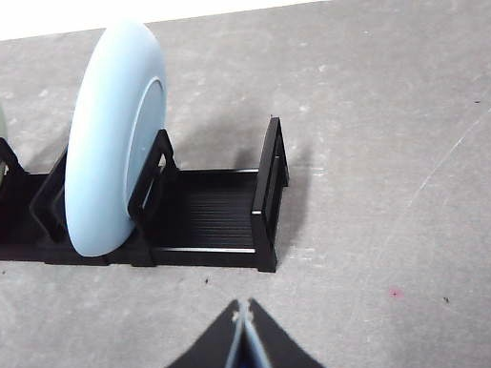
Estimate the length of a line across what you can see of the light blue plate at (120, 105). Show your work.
True size ~ 18.2 cm
Edge pixels: (88, 255), (140, 24)
Size in pixels = sqrt((140 - 88)**2 + (255 - 24)**2) = 237 px
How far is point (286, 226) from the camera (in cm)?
40.8
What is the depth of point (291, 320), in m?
0.34
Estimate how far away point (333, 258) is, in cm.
37.4
